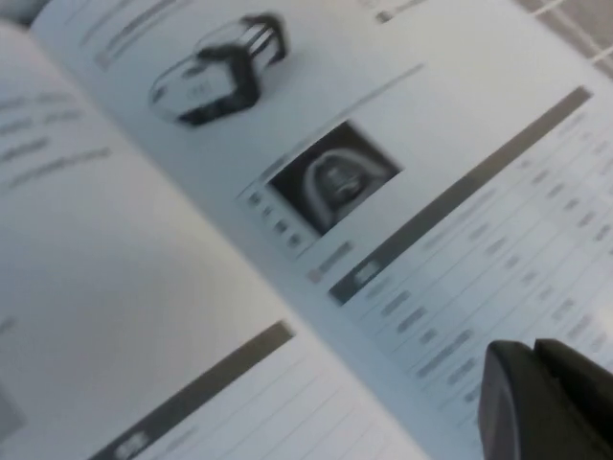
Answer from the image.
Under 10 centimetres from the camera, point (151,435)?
no
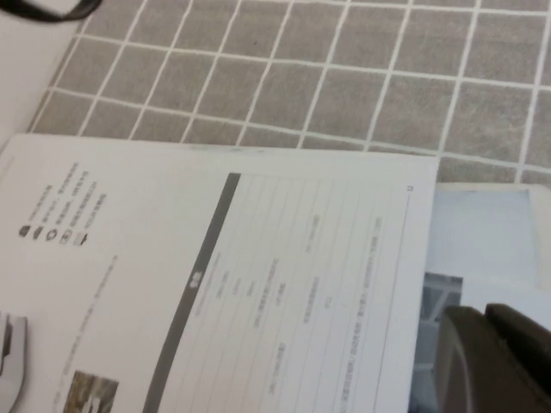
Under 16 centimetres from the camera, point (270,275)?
no
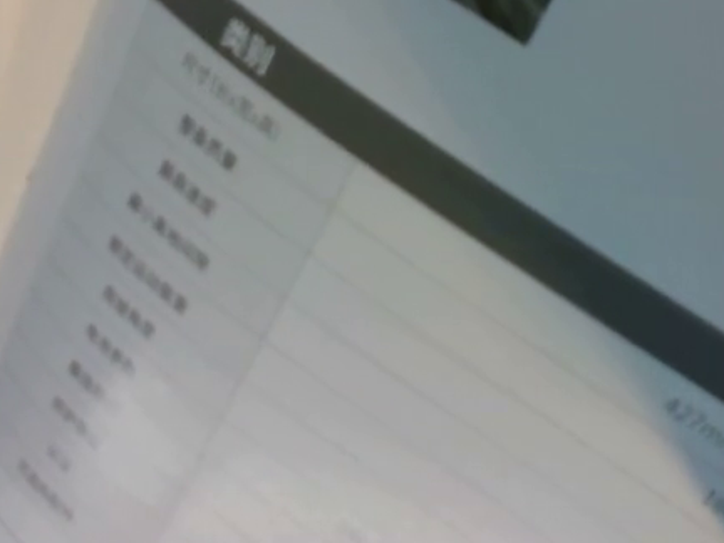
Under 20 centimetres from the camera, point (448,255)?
yes
